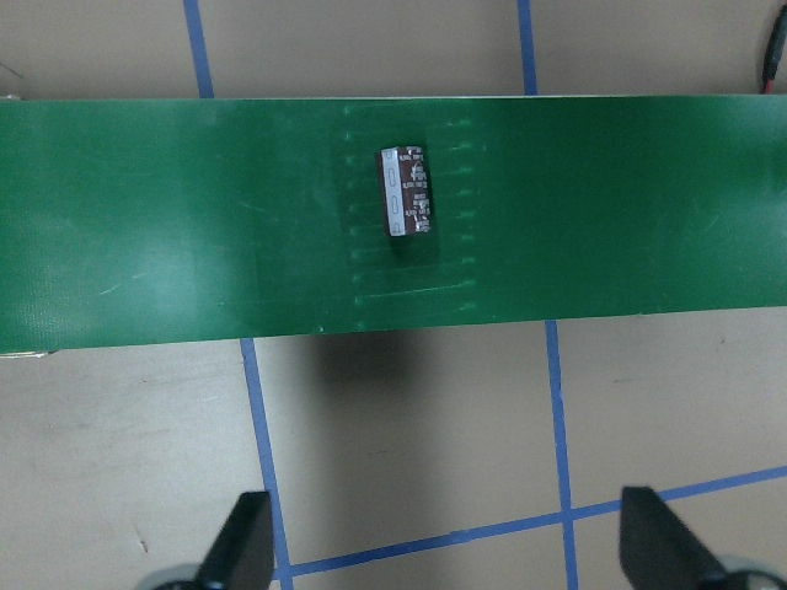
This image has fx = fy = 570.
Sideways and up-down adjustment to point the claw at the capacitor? Left: 0.7 cm, up: 10.2 cm.
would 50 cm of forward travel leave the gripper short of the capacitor No.
